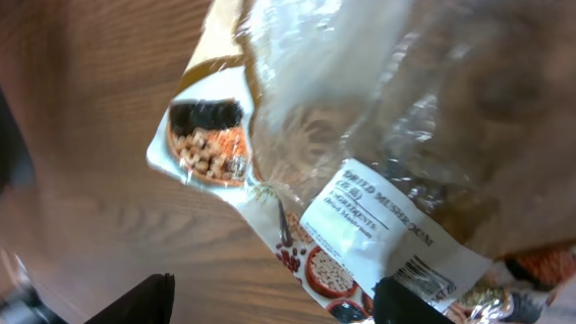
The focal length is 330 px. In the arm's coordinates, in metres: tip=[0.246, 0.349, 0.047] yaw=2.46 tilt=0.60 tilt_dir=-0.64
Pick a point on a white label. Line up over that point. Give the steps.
White label: at (364, 222)
Spot straight below the gripper: (313, 250)
Error right in the picture ~ 0.016 m
Error up in the picture ~ 0.017 m
Picture right, in the arm's axes = (cos(yaw), sin(yaw)) = (cos(2.46), sin(2.46)) = (-0.777, 0.630)
Picture up, in the arm's axes = (-sin(yaw), cos(yaw)) = (-0.630, -0.777)
Move = error right * picture right + error up * picture up = 0.016 * (-0.777, 0.630) + 0.017 * (-0.630, -0.777) = (-0.023, -0.003) m
New position = tip + move = (0.246, 0.349) + (-0.023, -0.003) = (0.223, 0.346) m
Length of the move = sqrt((-0.023)**2 + (-0.003)**2) = 0.023 m
Lined up before the move (within 0.02 m)? 0.023 >= 0.02, so no
